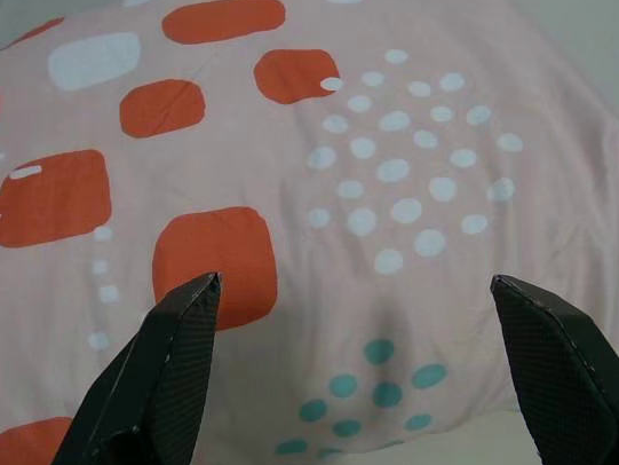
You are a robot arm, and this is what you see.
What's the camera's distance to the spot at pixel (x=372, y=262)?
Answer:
About 214 mm
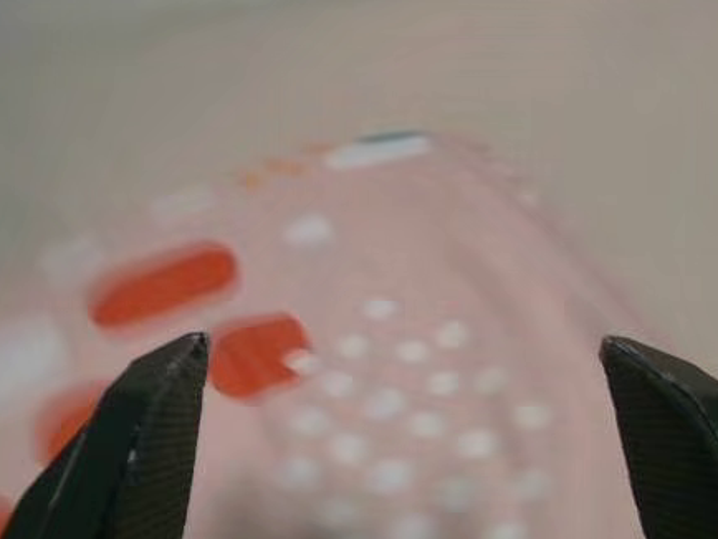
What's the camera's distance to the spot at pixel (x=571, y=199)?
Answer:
About 463 mm
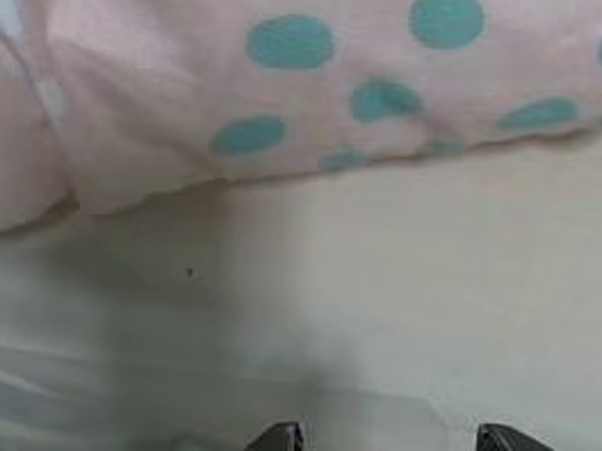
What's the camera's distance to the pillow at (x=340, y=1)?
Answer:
About 174 mm
